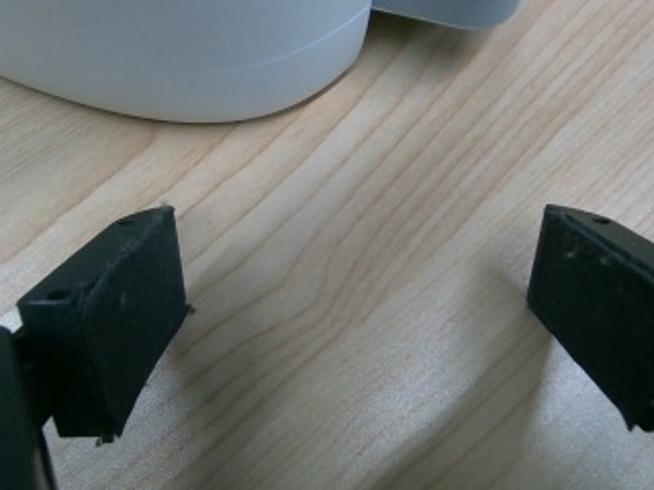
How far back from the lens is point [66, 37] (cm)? 9.8 cm
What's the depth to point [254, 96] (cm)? 11.2 cm
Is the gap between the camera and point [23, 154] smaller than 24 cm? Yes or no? yes
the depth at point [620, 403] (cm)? 6.9 cm
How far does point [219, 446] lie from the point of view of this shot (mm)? 89 mm
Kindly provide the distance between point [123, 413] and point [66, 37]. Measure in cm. 8.3 cm
